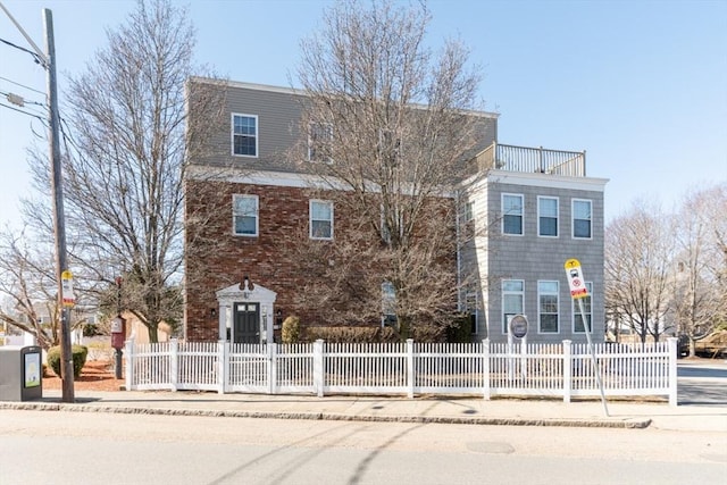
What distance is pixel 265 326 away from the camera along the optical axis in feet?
62.3

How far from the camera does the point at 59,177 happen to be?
12.1 m

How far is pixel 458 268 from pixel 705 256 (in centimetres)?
2389

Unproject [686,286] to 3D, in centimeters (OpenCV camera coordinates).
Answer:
(2049, 281, 3456)

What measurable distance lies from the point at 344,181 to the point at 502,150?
7875 millimetres

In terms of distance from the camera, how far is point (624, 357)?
1201 centimetres

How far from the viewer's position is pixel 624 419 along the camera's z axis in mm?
10227

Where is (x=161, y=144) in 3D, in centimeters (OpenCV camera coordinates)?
(-574, -278, 1552)

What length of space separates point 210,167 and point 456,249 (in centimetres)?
803

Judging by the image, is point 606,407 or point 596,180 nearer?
point 606,407

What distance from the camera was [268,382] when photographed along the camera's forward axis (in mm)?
12547

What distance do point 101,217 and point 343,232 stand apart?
7202mm

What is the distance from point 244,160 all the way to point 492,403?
12.4m

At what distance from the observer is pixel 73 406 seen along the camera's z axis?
11461 mm

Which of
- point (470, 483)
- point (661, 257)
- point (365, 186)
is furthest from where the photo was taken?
point (661, 257)

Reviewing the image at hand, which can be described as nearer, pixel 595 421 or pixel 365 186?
pixel 595 421

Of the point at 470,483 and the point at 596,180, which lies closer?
the point at 470,483

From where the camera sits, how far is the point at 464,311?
1702cm

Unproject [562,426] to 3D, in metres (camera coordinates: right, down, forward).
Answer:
(3.68, 3.40, 10.07)

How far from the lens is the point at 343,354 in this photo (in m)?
12.5

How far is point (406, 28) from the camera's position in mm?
14250

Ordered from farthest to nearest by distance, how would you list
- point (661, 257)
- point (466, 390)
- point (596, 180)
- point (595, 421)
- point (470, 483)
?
point (661, 257), point (596, 180), point (466, 390), point (595, 421), point (470, 483)

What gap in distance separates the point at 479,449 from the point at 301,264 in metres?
8.36
